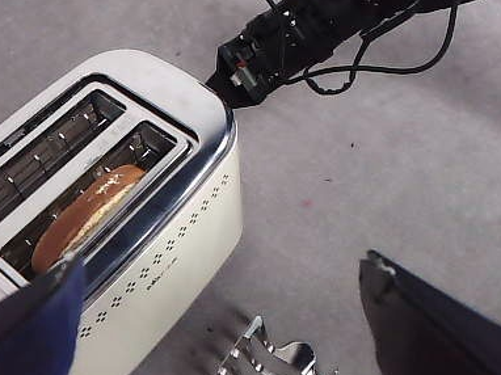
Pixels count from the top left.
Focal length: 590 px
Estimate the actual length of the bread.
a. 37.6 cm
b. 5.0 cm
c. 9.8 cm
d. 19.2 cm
c

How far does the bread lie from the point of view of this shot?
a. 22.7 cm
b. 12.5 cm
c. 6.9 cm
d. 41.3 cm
d

